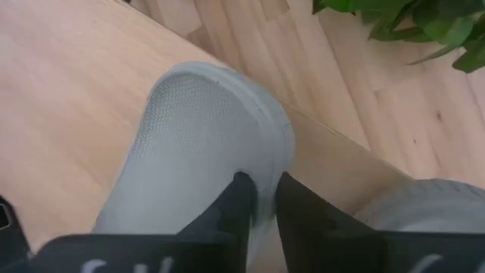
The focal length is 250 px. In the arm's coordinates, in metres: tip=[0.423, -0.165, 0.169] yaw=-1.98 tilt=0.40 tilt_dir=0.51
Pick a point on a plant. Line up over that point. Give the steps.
Plant: pixel (433, 26)
Spot straight below the gripper: (263, 180)
Offset right in the image ≈ 0.085 m
Offset up in the image ≈ 0.081 m
Image right, in the arm's axes = (cos(yaw), sin(yaw)) = (cos(-1.98), sin(-1.98)) = (-0.398, -0.917)
Image up, in the arm's axes = (-sin(yaw), cos(yaw)) = (0.917, -0.398)
Move = offset right * image right + offset up * image up = 0.085 * (-0.398, -0.917) + 0.081 * (0.917, -0.398) = (0.040, -0.110) m
Target = tip + move = (0.423, -0.165) + (0.040, -0.110) = (0.463, -0.275) m
Distance to move = sqrt(0.040^2 + (-0.110)^2) = 0.117 m
Lined up to begin with (within 0.02 m)? 0.117 >= 0.02, so no
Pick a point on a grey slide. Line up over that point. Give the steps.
Grey slide: pixel (216, 132)
Spot straight below the gripper: (263, 180)
Offset right in the image ≈ -0.020 m
Offset up in the image ≈ 0.022 m
Image right, in the arm's axes = (cos(yaw), sin(yaw)) = (cos(-1.98), sin(-1.98)) = (-0.398, -0.917)
Image up, in the arm's axes = (-sin(yaw), cos(yaw)) = (0.917, -0.398)
Move = offset right * image right + offset up * image up = -0.020 * (-0.398, -0.917) + 0.022 * (0.917, -0.398) = (0.028, 0.010) m
Target = tip + move = (0.423, -0.165) + (0.028, 0.010) = (0.451, -0.155) m
Distance to move = sqrt(0.028^2 + 0.010^2) = 0.030 m
Lined up to begin with (within 0.02 m)? 0.030 >= 0.02, so no
